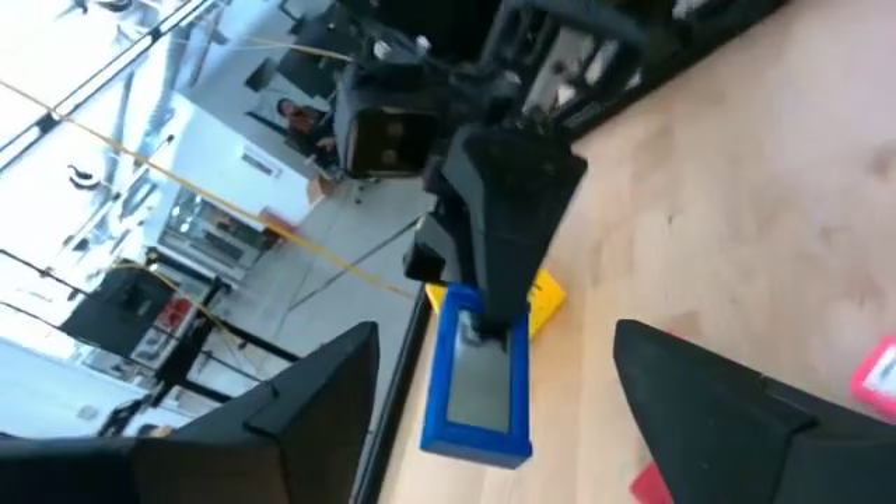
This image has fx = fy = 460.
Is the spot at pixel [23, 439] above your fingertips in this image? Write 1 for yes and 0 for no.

0

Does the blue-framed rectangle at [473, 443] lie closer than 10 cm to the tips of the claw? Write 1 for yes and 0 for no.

1

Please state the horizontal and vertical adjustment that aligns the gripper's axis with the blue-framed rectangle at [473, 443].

left by 0.3 cm; down by 5.0 cm

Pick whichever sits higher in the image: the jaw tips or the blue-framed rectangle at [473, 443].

the jaw tips

